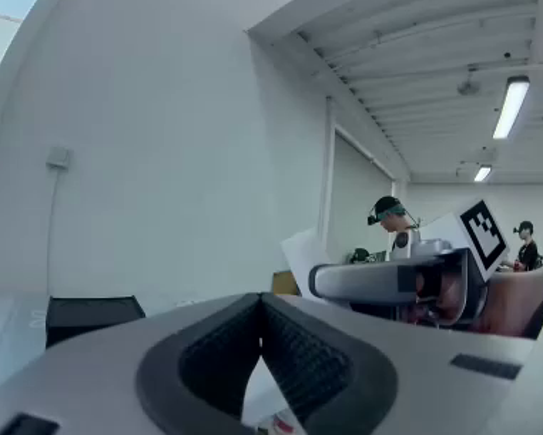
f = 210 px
measured depth of the black box at x=90, y=315: 42.7 centimeters
farther one between pixel x=315, y=109 and pixel x=362, y=331: pixel x=315, y=109
pixel x=90, y=107 depth estimate: 65.9 centimeters
larger camera distance pixel x=422, y=193 or pixel x=251, y=73: pixel x=422, y=193
camera-to-pixel x=120, y=285 distance: 83.4 centimeters
depth reading for pixel x=250, y=2: 118.3 centimeters
